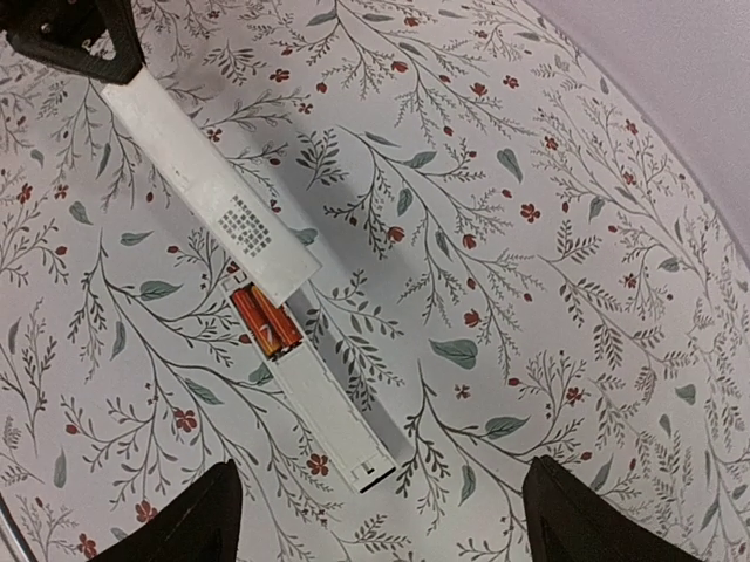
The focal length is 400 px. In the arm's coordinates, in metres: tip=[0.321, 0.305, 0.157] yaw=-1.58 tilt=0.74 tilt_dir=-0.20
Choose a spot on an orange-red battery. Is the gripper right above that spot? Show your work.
Orange-red battery: at (261, 328)
Going straight down, the gripper lands at: (343, 438)
Error right in the image: about -0.047 m
Error up in the image: about 0.063 m
Image right, in the arm's axes = (cos(yaw), sin(yaw)) = (cos(-1.58), sin(-1.58)) = (-0.009, -1.000)
Image up, in the arm's axes = (-sin(yaw), cos(yaw)) = (1.000, -0.009)
Move = error right * image right + error up * image up = -0.047 * (-0.009, -1.000) + 0.063 * (1.000, -0.009) = (0.063, 0.046) m
New position = tip + move = (0.321, 0.305) + (0.063, 0.046) = (0.384, 0.351) m
Distance to move = sqrt(0.063^2 + 0.046^2) = 0.078 m
Lined up (within 0.02 m)? 0.078 >= 0.02, so no
